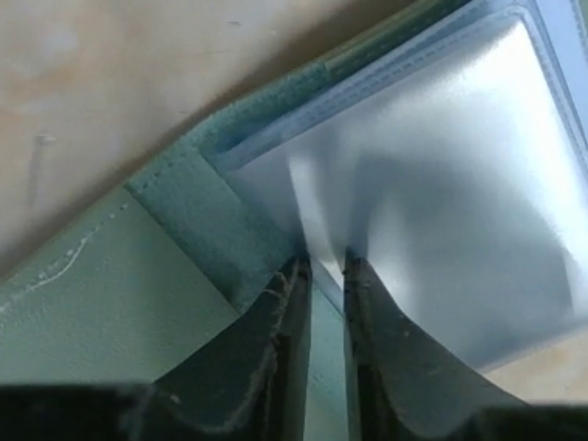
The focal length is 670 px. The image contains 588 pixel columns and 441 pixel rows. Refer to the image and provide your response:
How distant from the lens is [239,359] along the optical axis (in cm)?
8.9

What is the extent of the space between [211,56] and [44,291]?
0.177ft

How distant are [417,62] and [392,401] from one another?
0.069m

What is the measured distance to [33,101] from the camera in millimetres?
116

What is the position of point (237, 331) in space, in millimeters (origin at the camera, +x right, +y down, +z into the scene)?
(-8, 16, 100)

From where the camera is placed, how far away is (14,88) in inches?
4.49

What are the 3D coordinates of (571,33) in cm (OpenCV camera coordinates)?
(5.3, -3.6, 12.4)

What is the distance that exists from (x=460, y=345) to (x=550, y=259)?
3.0 centimetres

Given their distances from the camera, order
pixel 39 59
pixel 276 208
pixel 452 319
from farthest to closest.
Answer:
pixel 452 319, pixel 276 208, pixel 39 59

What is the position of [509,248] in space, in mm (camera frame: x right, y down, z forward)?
(47, 6, 145)

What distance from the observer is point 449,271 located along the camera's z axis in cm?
14.7

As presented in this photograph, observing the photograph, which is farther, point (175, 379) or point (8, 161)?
point (8, 161)

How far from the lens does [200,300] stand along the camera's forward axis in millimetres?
140

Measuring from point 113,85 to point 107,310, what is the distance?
0.044 m

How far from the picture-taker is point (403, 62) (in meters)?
0.121

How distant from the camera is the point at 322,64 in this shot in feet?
0.411

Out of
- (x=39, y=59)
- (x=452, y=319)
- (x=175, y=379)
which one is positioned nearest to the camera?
(x=175, y=379)

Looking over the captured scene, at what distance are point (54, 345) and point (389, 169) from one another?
74 mm

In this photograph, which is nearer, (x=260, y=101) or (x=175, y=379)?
(x=175, y=379)

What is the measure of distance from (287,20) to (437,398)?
0.254 ft

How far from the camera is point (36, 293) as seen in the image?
0.419 ft

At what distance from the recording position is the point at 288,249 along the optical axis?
0.141m
